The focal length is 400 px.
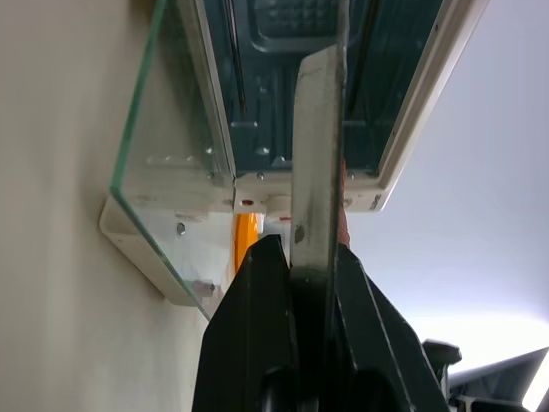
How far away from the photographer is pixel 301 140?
70 millimetres

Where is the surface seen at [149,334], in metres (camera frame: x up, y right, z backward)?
(-0.073, -0.071, -0.218)

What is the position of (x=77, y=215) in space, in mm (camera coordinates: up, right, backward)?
(-4, -74, -146)

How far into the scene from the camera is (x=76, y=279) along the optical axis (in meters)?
0.146

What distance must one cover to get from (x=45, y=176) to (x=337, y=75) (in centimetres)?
10.7

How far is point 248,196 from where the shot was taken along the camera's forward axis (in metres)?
0.398

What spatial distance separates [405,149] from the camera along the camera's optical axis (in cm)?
34.0

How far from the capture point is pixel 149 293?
0.720 feet

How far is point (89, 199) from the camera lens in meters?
0.154

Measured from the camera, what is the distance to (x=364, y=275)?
73mm

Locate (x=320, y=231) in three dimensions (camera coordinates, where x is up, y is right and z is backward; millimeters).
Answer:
(-4, 7, -65)

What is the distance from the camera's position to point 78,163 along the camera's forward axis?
146 mm

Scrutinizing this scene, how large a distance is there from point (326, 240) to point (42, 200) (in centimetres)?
10.6

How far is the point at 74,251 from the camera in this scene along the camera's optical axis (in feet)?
0.474
